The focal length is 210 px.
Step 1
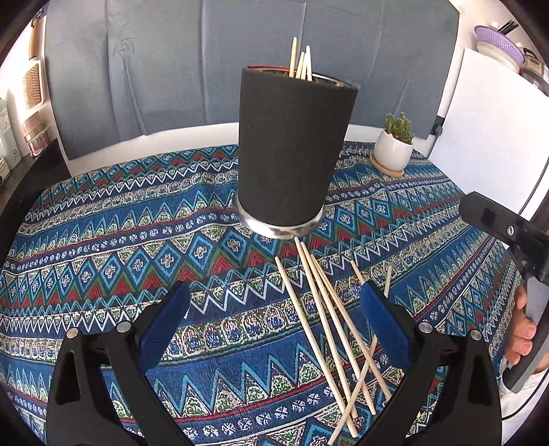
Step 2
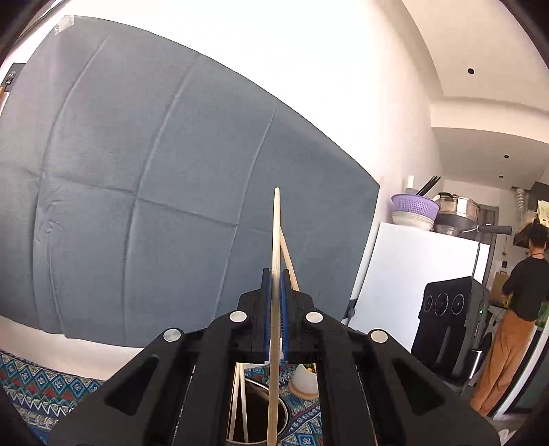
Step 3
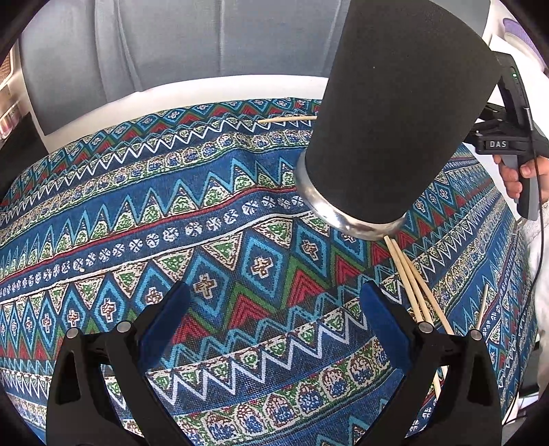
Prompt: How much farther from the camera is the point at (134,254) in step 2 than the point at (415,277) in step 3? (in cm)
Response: 16.6 cm

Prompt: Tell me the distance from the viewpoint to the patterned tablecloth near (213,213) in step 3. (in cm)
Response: 14.8 cm

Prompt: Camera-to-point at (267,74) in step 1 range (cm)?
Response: 12.7 cm

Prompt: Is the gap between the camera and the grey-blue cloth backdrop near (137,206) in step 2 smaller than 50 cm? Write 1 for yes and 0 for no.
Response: 1

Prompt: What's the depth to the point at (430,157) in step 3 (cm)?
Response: 9.7 cm

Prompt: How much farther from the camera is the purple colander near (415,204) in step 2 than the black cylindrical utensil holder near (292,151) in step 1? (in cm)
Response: 54.1 cm

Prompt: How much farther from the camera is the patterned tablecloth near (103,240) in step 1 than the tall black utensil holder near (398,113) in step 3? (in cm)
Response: 11.3 cm

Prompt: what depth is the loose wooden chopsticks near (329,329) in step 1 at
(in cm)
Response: 16.4 cm

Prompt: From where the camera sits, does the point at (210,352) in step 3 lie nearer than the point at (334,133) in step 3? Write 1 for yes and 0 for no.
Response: 1

